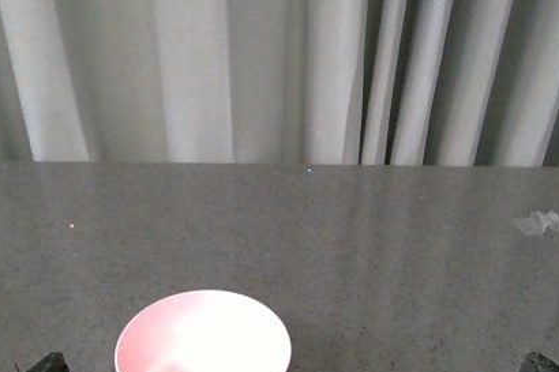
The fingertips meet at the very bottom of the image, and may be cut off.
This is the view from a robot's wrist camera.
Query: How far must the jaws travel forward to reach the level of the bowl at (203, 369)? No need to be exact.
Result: Approx. 23 centimetres
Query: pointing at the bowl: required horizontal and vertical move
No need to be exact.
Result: 4 centimetres left, 22 centimetres down
